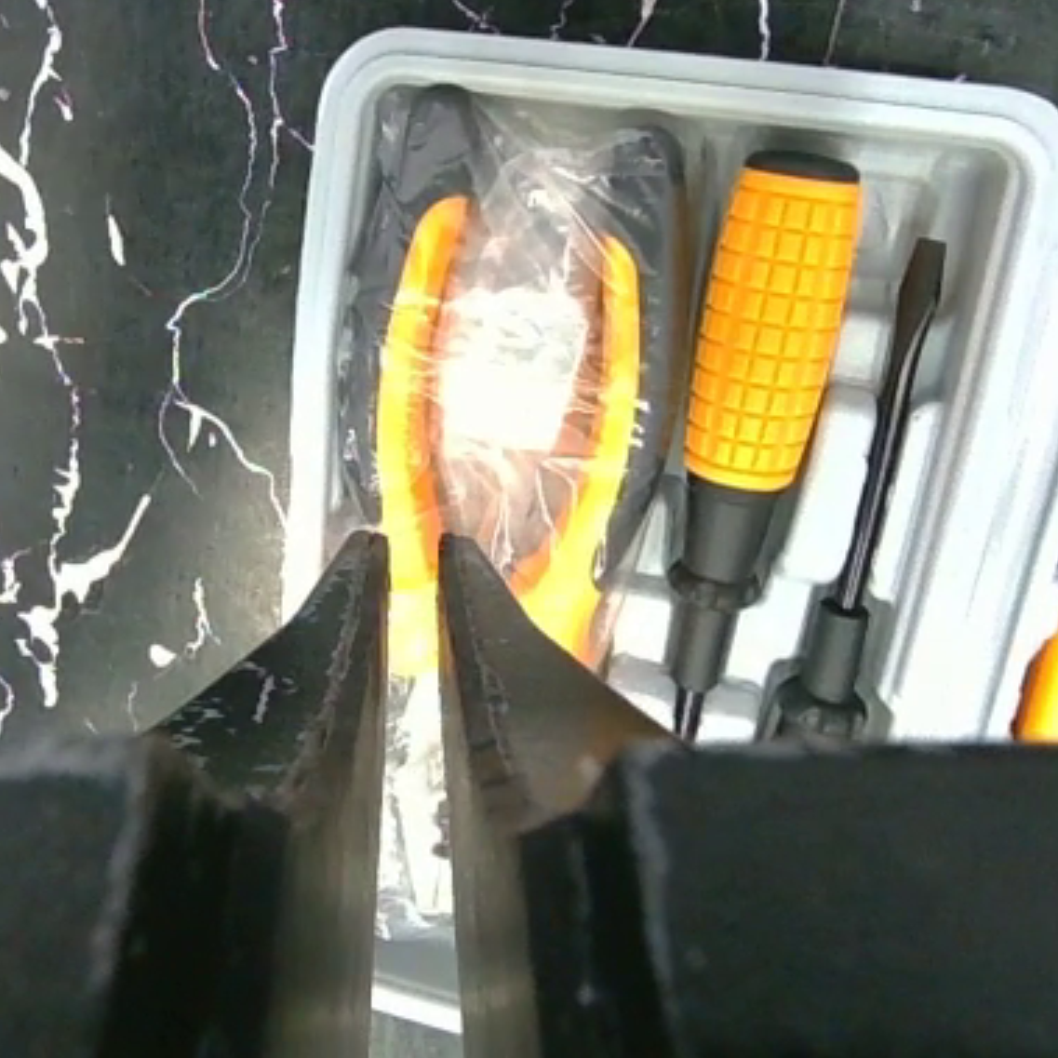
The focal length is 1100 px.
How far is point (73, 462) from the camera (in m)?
0.245
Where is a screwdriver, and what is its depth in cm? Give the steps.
Location: (780, 277)
Edge pixels: (684, 434), (802, 456)
Size in the image = √((802 − 684)² + (456 − 434)²) = 120 px
True size ≈ 2.0 cm
Distance = focal length × true size / size in the image = 1100 × 2.0 / 120 = 18.3 cm
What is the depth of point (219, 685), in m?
0.093
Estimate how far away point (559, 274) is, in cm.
18.4
